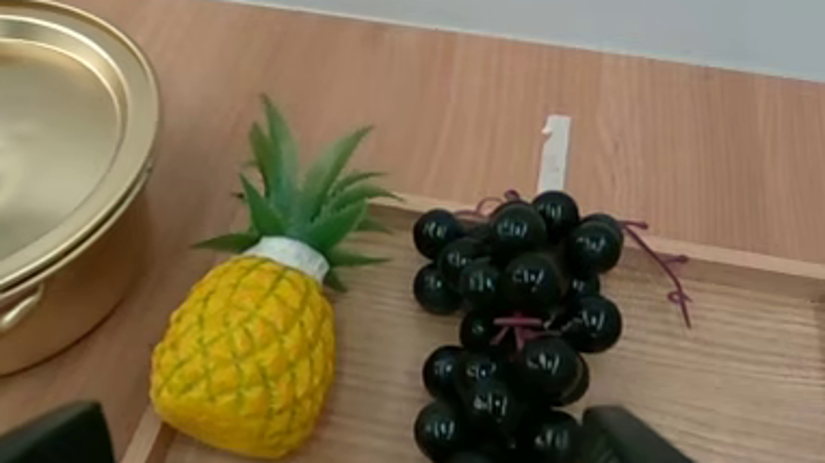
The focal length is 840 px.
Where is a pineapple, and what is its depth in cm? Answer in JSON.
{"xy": [245, 355], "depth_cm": 26.7}
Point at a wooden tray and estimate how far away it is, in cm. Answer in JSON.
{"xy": [765, 390], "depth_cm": 32.7}
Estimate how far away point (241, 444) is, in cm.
27.8
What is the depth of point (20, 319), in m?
0.287
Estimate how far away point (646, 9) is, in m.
0.448
